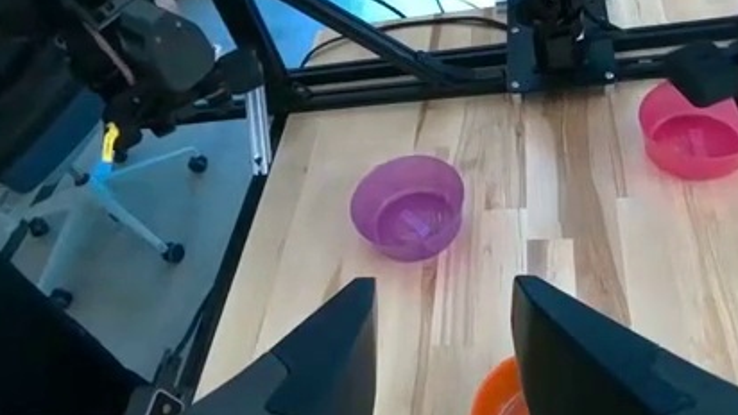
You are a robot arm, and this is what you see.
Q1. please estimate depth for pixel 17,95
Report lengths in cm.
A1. 158.1 cm

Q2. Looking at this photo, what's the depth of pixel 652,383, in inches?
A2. 2.5 in

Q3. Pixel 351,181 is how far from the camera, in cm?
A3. 69.6 cm

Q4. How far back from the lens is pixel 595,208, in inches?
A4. 22.7 in

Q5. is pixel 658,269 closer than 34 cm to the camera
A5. no

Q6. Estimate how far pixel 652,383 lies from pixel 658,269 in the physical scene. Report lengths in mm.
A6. 511 mm

